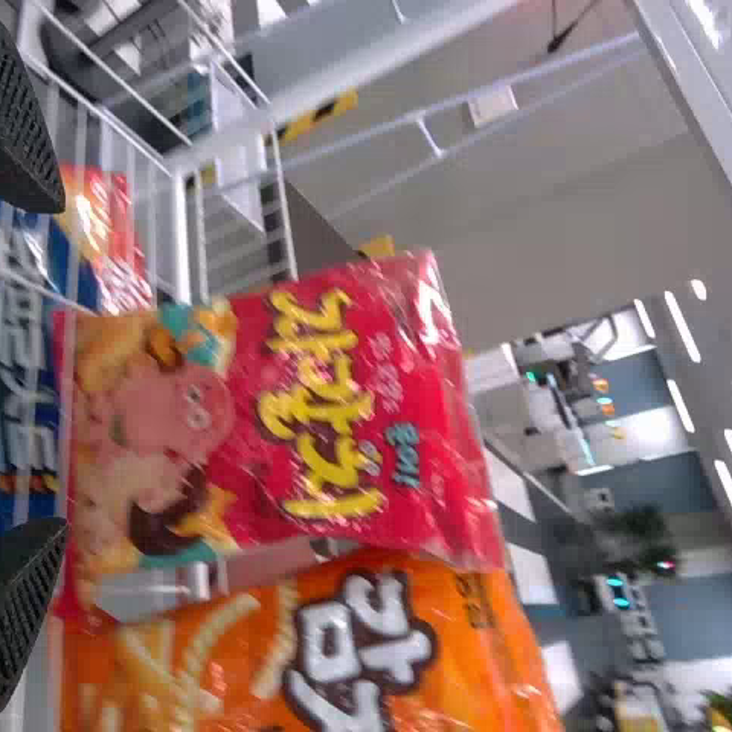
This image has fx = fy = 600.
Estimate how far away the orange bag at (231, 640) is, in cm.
27.8
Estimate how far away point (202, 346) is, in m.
0.304
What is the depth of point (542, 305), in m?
1.904
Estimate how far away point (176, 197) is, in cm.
50.1
